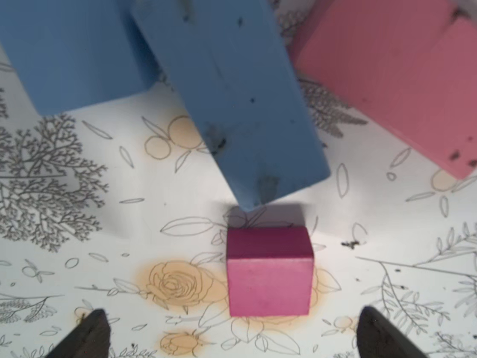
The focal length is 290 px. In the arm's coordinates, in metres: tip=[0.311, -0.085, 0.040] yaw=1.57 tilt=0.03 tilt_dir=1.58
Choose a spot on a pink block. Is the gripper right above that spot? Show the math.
Pink block: pixel (269, 256)
Spot straight below the gripper: (228, 293)
Offset right in the image ≈ 0.014 m
Offset up in the image ≈ 0.017 m
Image right, in the arm's axes = (cos(yaw), sin(yaw)) = (cos(1.57), sin(1.57)) = (0.001, 1.000)
Image up, in the arm's axes = (-sin(yaw), cos(yaw)) = (-1.000, 0.001)
Move = offset right * image right + offset up * image up = 0.014 * (0.001, 1.000) + 0.017 * (-1.000, 0.001) = (-0.017, 0.014) m
New position = tip + move = (0.311, -0.085) + (-0.017, 0.014) = (0.294, -0.071) m
Length of the move = sqrt((-0.017)^2 + 0.014^2) = 0.022 m
Lined up (within 0.02 m)? 0.022 >= 0.02, so no
